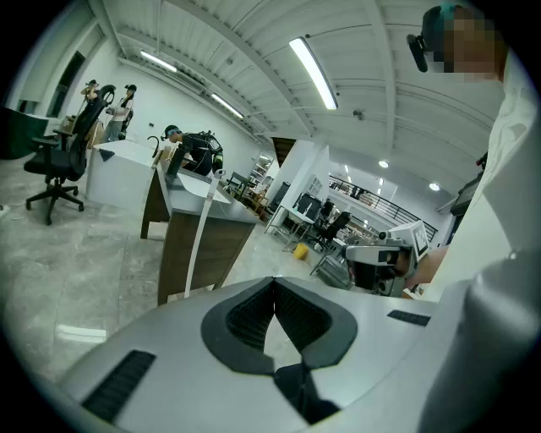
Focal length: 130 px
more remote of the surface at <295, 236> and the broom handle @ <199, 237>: surface at <295, 236>
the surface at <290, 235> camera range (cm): 279.0
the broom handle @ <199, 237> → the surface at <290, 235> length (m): 2.492
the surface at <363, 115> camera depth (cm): 127.6
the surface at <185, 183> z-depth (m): 0.627
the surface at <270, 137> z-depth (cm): 451.8
